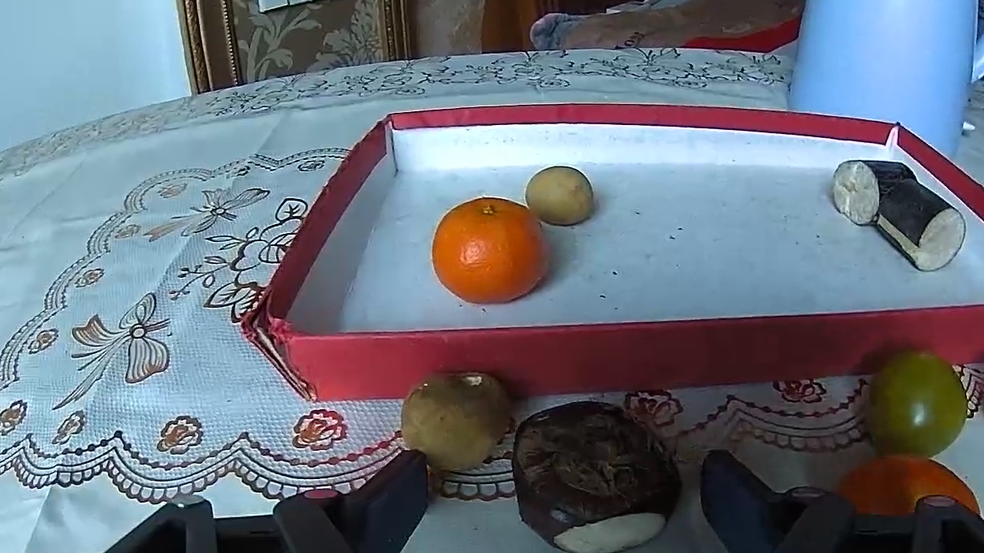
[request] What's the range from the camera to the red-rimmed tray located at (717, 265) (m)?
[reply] 0.257 metres
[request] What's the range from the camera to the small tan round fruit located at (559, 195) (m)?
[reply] 0.270 metres
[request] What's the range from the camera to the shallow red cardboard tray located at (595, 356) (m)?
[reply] 0.183 metres
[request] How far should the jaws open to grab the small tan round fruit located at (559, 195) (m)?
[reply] 0.031 metres
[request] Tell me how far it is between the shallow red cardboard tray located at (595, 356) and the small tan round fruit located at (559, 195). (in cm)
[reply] 11.0 centimetres
